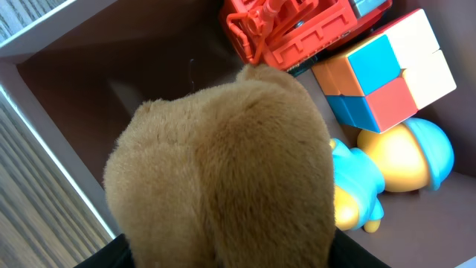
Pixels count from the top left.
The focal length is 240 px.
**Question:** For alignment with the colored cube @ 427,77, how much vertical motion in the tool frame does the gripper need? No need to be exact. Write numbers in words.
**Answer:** four centimetres up

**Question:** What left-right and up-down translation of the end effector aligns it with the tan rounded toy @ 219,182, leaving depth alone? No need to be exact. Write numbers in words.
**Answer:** zero centimetres left, then three centimetres up

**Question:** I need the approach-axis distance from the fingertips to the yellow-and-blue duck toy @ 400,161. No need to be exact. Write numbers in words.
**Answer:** six centimetres

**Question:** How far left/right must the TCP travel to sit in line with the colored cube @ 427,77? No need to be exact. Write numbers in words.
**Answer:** eleven centimetres right

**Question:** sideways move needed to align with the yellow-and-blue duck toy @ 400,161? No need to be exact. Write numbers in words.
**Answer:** ten centimetres right

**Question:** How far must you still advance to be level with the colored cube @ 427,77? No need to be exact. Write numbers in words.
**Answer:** six centimetres

